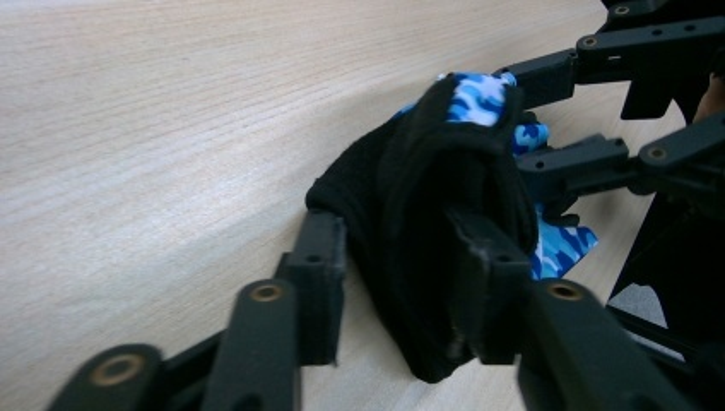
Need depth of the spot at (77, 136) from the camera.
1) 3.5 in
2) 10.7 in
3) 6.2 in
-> 1)
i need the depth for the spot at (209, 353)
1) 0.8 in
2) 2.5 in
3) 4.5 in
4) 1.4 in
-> 2)
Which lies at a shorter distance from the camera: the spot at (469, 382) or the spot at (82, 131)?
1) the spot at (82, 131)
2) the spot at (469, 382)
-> 1)
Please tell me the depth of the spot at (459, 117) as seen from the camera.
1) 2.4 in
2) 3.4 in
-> 2)
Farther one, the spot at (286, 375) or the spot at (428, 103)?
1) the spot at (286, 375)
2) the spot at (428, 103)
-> 2)
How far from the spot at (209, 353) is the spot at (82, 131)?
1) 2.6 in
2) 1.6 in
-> 1)
